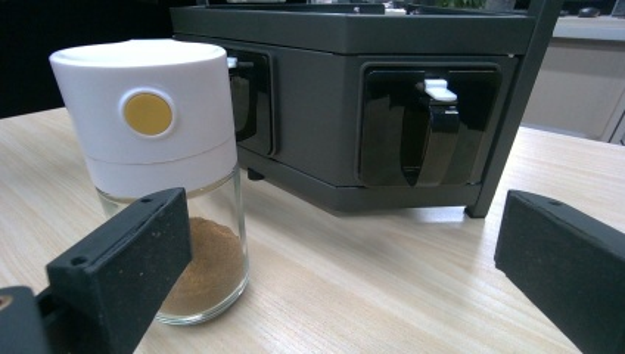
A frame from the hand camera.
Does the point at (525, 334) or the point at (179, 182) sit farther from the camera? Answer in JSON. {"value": "point at (525, 334)"}
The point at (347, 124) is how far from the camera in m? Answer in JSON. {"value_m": 0.117}
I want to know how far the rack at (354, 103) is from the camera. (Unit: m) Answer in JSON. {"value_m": 0.114}
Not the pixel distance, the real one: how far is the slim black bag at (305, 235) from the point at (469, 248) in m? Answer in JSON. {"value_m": null}
